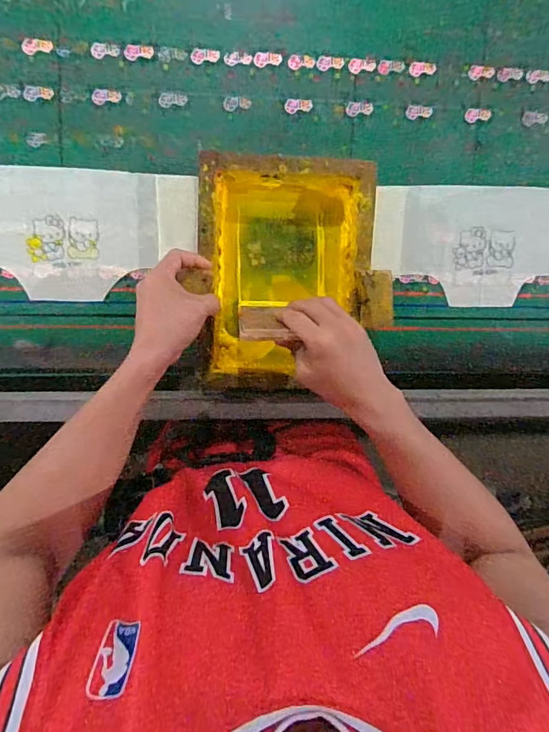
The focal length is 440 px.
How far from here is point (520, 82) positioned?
1.819ft

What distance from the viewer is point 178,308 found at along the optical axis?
45.0 centimetres

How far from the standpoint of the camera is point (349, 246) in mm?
538

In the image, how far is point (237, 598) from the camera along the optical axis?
0.282 meters

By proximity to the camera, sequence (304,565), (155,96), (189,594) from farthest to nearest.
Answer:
(155,96), (304,565), (189,594)

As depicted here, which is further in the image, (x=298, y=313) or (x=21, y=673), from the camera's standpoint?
(x=298, y=313)

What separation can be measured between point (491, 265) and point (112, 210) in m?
0.488

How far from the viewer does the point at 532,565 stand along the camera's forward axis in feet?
1.362

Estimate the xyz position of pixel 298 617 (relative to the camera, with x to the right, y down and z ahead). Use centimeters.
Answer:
(1.5, 15.4, 27.0)

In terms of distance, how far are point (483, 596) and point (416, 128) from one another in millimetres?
525

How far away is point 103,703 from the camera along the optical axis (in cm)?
20.9

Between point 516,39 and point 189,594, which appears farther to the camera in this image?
point 516,39

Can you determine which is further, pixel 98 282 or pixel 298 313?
pixel 98 282

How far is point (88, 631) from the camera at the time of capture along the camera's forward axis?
24.6cm

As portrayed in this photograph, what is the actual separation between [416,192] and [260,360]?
290 mm

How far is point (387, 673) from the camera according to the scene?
0.771ft

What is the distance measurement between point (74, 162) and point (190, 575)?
1.594 ft

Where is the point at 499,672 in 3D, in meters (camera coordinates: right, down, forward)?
(0.120, 0.164, 0.235)

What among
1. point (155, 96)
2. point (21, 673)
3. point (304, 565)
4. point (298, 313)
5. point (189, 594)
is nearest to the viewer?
point (21, 673)

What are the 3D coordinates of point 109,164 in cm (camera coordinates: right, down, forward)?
(-20.0, -24.4, 53.5)

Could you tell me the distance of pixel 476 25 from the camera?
0.541 meters

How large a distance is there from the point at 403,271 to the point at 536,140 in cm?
24.0

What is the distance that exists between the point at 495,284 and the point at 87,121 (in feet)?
1.798
